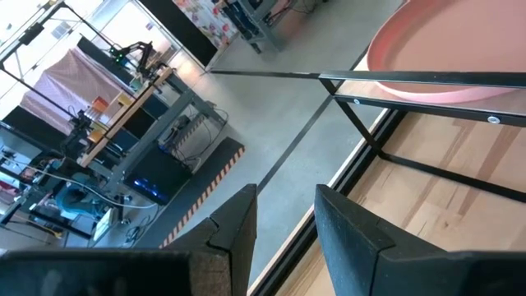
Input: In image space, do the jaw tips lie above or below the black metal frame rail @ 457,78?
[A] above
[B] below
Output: [B]
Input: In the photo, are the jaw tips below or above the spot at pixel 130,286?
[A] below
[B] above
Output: [B]
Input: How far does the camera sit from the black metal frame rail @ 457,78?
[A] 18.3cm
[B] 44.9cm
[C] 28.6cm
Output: [A]
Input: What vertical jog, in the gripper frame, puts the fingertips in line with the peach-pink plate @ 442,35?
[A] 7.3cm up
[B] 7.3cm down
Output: [A]
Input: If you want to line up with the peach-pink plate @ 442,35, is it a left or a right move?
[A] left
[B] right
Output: [B]
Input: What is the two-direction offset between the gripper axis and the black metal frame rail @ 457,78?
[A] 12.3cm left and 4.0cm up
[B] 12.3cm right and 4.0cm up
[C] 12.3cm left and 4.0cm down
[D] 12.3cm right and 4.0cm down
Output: [B]
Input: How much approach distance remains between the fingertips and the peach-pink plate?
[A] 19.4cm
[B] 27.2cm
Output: [A]
